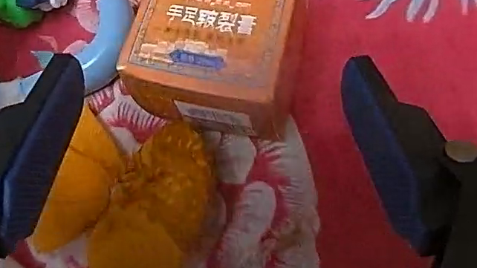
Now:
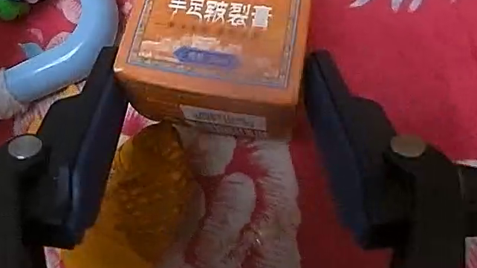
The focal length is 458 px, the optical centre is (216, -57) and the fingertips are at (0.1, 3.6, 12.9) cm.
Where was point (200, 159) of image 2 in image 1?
[222, 168]
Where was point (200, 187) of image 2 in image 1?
[221, 195]
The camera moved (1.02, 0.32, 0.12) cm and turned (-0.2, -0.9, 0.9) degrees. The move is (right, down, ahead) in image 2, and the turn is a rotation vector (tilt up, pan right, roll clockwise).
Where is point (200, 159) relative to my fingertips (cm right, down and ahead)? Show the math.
Match in image 1: (222, 168)
Lens distortion: large, but it has little effect on this depth
Corrected for the turn = (222, 168) rotated by (0.2, 0.9, -0.9) degrees = (233, 166)
Disparity in x = 233 - 200 = 33 px
Pixels from centre = 233 - 216 = 17 px
Depth = (focal length × move right - pixels from centre × move ahead) / disparity = (458 × 1.02 - 17 × 0.12) / 33 = (467.16 - 2.04) / 33 = 465.12 / 33 = 14.1 cm
Right of the camera ≈ -0.5 cm
Down from the camera ≈ 7.2 cm
From the fingertips = (right, down, depth) - fingertips = (-0.5, 7.2, 14.1) - (0.1, 3.6, 12.9) = (-0.6, 3.6, 1.2) cm
Would closing now pinch that exact spot? no
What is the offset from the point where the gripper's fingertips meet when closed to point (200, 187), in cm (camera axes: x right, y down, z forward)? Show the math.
Match in image 1: (221, 195)
Lens distortion: too large to triangulate
Depth by eye ≈ 13.4 cm
Right of the camera ≈ -0.5 cm
Down from the camera ≈ 8.0 cm
From the fingertips = (right, down, depth) - fingertips = (-0.5, 8.0, 13.4) - (0.1, 3.6, 12.9) = (-0.6, 4.4, 0.5) cm
Would closing now pinch that exact spot? no
